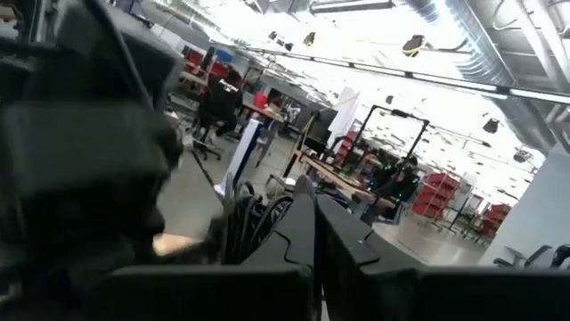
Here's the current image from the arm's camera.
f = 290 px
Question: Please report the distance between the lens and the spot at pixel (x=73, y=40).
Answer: Close to 12.9 cm.

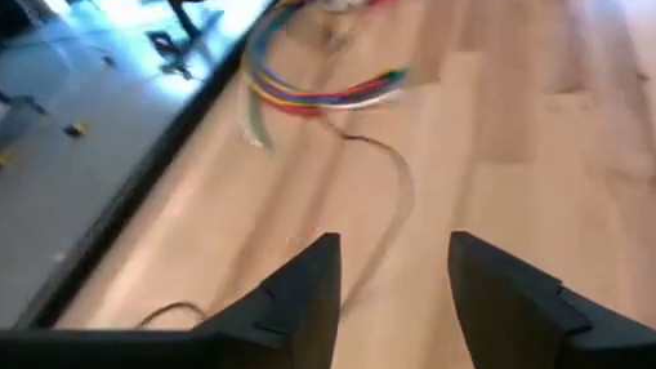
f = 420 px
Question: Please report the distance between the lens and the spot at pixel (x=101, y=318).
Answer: Close to 34.3 cm.

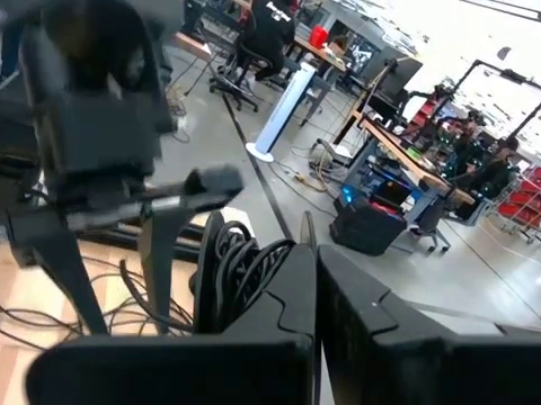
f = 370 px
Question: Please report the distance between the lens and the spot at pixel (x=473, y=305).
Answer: Close to 328.5 cm.

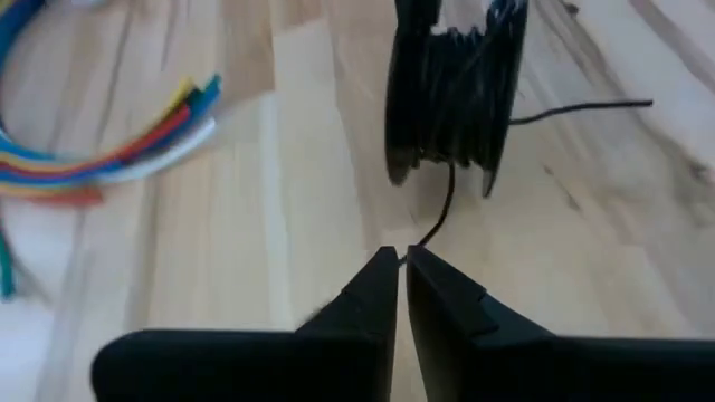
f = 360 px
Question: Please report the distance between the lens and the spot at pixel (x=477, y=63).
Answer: Close to 11.9 cm.

